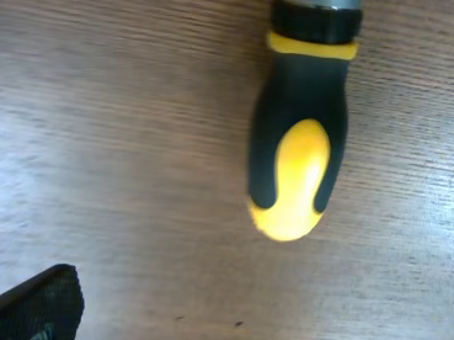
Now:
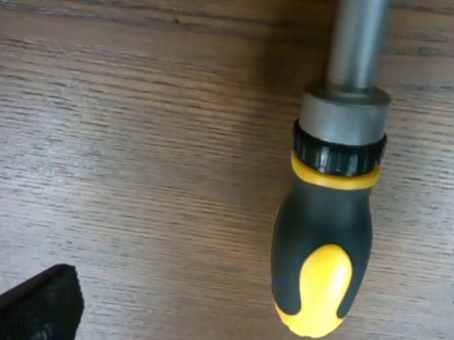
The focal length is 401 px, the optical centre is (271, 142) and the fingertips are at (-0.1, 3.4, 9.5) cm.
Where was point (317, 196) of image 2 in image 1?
[295, 68]
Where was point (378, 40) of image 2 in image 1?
out of view
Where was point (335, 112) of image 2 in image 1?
out of view
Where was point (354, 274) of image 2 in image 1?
[332, 156]
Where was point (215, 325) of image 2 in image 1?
[187, 256]
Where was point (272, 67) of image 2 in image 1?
out of view
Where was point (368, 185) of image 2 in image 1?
[346, 56]
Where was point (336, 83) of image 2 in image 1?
out of view
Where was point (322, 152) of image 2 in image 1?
[302, 18]
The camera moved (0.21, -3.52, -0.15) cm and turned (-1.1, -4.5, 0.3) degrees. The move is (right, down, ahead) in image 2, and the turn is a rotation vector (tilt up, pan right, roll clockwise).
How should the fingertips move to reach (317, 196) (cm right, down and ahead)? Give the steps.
Same point in image 1: (295, 68)
Lens distortion: small
Without the rotation = (295, 68) rotated by (1.1, 4.5, -0.3) degrees = (327, 59)
Parallax in y = 59 − 196 = -137 px
Pixels from centre = 59 − 142 = -83 px
Depth = (focal length × move down − pixels from centre × move ahead) ÷ parallax = (401 × (-3.52) − (-83) × (-0.15)) ÷ (-137) = (-1411.52 − 12.45) ÷ (-137) = -1423.97 ÷ (-137) = 10.4 cm
Right of the camera = (x − centre x) × depth ÷ focal length = (317 − 271) × 10.4 ÷ 401 = 1.2 cm
Down from the camera = (y − centre y) × depth ÷ focal length = (196 − 142) × 10.4 ÷ 401 = 1.4 cm
From the fingertips = (right, down, depth) − fingertips = (1.2, 1.4, 10.4) − (-0.1, 3.4, 9.5) = (1.3, -2.0, 0.9) cm
If I closed now, would that point be between the fingertips? no
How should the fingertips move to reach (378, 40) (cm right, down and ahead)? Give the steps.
Same point in image 1: out of view, so can't triangulate
Depth ≈ 9.3 cm
Right of the camera = (x − centre x) × depth ÷ focal length = (378 − 271) × 9.3 ÷ 401 = 2.5 cm
Down from the camera = (y − centre y) × depth ÷ focal length = (40 − 142) × 9.3 ÷ 401 = -2.4 cm
From the fingertips = (right, down, depth) − fingertips = (2.5, -2.4, 9.3) − (-0.1, 3.4, 9.5) = (2.6, -5.8, -0.2) cm
If I closed now, would that point be between the fingertips? no
